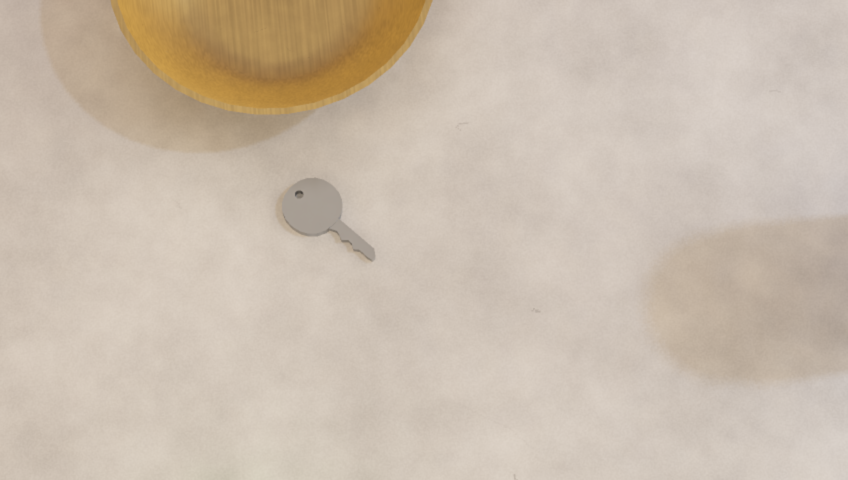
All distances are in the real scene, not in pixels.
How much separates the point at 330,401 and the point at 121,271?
0.11 meters

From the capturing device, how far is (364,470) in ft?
3.33

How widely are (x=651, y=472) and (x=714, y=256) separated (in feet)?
0.34

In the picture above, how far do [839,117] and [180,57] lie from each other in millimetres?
297

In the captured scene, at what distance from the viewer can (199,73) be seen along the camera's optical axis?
3.504 feet

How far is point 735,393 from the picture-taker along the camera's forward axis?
1.03m

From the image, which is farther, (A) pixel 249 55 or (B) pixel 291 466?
(A) pixel 249 55

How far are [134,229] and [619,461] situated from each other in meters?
0.24

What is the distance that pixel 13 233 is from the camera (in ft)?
3.46

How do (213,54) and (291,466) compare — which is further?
(213,54)

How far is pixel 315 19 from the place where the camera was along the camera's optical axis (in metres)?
1.09

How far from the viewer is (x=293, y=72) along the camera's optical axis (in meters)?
1.08

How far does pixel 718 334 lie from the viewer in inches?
40.83

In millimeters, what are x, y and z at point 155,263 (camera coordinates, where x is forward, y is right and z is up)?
(1050, -118, -10)

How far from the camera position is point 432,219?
1057mm

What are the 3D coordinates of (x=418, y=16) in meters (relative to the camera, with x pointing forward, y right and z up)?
(1.054, -0.002, 0.099)

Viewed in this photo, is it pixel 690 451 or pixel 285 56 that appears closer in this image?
pixel 690 451
